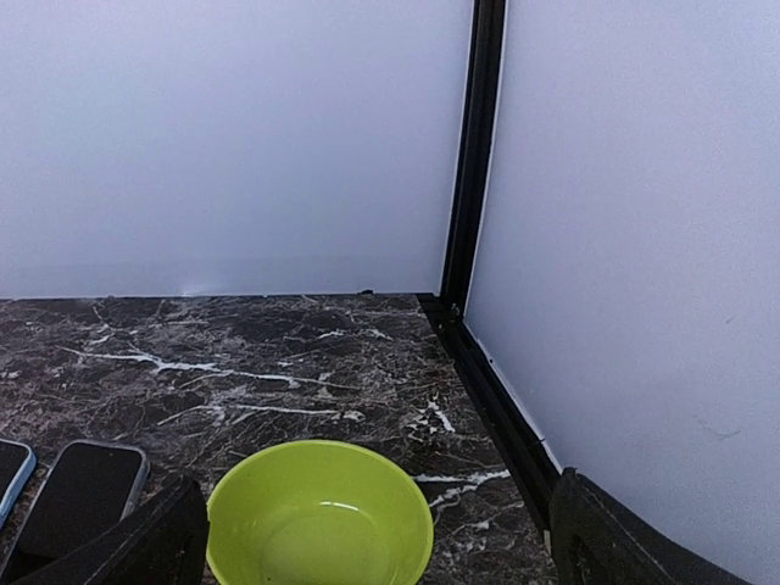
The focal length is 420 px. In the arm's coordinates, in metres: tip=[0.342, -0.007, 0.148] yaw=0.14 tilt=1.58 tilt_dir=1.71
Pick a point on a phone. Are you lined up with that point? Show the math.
Phone: at (93, 484)
Spot straight below the gripper: below the image
Error right in the image ≈ -0.183 m
Error up in the image ≈ 0.077 m
Image right, in the arm's axes = (cos(yaw), sin(yaw)) = (cos(0.14), sin(0.14)) = (0.990, 0.140)
Image up, in the arm's axes = (-sin(yaw), cos(yaw)) = (-0.140, 0.990)
Move = error right * image right + error up * image up = -0.183 * (0.990, 0.140) + 0.077 * (-0.140, 0.990) = (-0.192, 0.051) m
Target = tip + move = (0.342, -0.007) + (-0.192, 0.051) = (0.150, 0.044) m
Distance to move = sqrt((-0.192)^2 + 0.051^2) = 0.199 m
Lined up (within 0.02 m)? 0.199 >= 0.02, so no
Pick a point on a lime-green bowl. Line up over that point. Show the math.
Lime-green bowl: at (310, 512)
Spot straight below the gripper: below the image
Error right in the image ≈ -0.032 m
Error up in the image ≈ 0.084 m
Image right, in the arm's axes = (cos(yaw), sin(yaw)) = (cos(0.14), sin(0.14)) = (0.990, 0.140)
Image up, in the arm's axes = (-sin(yaw), cos(yaw)) = (-0.140, 0.990)
Move = error right * image right + error up * image up = -0.032 * (0.990, 0.140) + 0.084 * (-0.140, 0.990) = (-0.043, 0.079) m
Target = tip + move = (0.342, -0.007) + (-0.043, 0.079) = (0.299, 0.072) m
Distance to move = sqrt((-0.043)^2 + 0.079^2) = 0.090 m
Already lined up (within 0.02 m)? 0.090 >= 0.02, so no
